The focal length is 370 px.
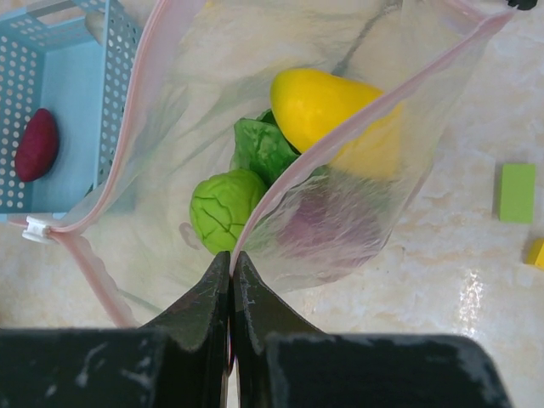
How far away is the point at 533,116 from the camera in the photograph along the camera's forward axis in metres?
0.37

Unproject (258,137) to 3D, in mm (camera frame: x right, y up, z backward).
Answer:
(-11, 51, -283)

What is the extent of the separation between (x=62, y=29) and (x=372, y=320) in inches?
22.31

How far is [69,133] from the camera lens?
1.740 ft

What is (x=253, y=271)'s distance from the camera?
0.12 m

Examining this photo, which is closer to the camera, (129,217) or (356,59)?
(356,59)

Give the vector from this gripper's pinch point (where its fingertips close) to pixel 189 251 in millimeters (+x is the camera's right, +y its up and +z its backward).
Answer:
(-88, -38, -309)

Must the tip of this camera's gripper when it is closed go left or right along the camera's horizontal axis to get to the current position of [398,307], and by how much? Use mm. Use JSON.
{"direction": "right", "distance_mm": 142}

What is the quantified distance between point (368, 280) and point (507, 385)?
14.8 cm

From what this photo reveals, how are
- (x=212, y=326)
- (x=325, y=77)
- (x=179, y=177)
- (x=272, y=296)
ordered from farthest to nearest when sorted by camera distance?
1. (x=179, y=177)
2. (x=325, y=77)
3. (x=272, y=296)
4. (x=212, y=326)

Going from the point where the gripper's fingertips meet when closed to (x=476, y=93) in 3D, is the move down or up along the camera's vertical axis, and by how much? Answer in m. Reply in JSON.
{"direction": "up", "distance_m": 0.132}

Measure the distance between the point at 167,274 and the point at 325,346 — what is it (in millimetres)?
463

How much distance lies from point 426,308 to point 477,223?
0.10 metres

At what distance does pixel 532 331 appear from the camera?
34.7cm

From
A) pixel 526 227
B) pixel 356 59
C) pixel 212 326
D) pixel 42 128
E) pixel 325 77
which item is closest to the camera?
pixel 212 326

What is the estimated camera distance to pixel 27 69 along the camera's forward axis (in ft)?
1.75

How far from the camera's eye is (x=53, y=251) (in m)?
0.52

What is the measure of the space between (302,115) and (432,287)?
245mm

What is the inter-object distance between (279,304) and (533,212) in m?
0.36

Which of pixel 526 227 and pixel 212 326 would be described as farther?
pixel 526 227

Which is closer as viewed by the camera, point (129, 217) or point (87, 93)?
point (129, 217)

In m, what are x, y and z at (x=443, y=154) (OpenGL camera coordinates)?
(0.173, 0.050, -0.387)

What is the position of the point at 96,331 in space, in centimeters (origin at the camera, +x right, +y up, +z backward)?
(-1.6, -1.1, -3.1)

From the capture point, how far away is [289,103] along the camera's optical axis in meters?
0.23

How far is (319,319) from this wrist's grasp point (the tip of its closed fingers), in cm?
27.9

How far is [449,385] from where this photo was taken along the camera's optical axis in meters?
0.03

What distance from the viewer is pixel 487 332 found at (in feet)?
1.17
